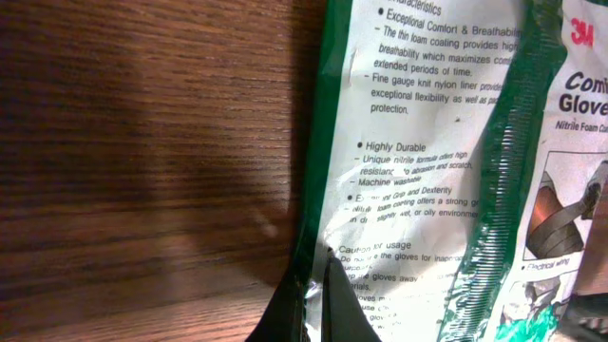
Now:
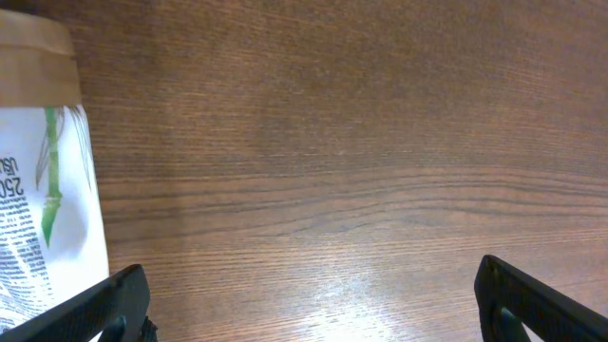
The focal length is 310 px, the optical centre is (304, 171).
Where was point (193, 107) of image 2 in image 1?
[194, 58]
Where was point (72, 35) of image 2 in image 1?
out of view
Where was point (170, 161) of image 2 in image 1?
[146, 169]
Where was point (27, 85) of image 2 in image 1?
out of view
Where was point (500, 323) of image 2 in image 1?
on the gripper
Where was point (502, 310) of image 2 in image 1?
on the gripper
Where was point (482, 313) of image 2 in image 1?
on the gripper
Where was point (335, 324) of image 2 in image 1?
out of view
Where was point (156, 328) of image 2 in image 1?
out of view
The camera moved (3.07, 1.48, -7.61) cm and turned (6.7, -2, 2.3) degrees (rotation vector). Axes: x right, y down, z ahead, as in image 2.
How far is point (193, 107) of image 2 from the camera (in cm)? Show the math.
In image 1: (194, 58)
Lens distortion: small
Without the rotation = (194, 58) rotated by (-6.7, 2, -2.3) degrees = (206, 103)
Disparity in x = 206 − 193 = 13 px
Pixels from centre = 206 − 304 = -98 px
Depth = (focal length × move right − pixels from centre × move ahead) ÷ disparity = (310 × 3.07 − (-98) × (-7.61)) ÷ 13 = (951.7 − 745.78) ÷ 13 = 205.92 ÷ 13 = 15.8 cm
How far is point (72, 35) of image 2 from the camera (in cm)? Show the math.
In image 1: out of view, so can't triangulate
Depth ≈ 12.8 cm
